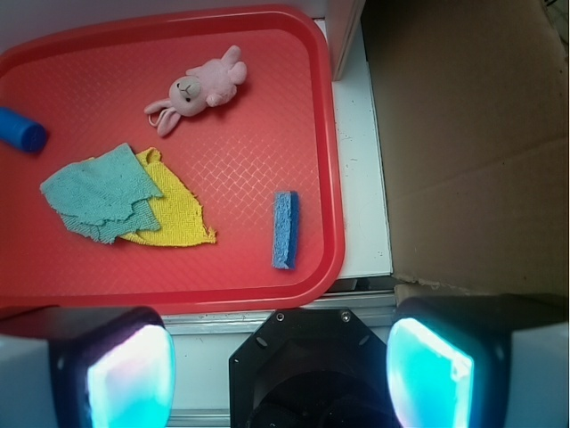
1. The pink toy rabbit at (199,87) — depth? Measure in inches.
10.9 in.
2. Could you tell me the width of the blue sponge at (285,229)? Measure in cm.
I'd put it at 2.3 cm.
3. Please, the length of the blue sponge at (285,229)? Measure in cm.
Looks like 7.4 cm.
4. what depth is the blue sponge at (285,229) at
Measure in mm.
276 mm.
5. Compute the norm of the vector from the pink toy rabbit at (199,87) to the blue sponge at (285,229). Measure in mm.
158 mm or so.
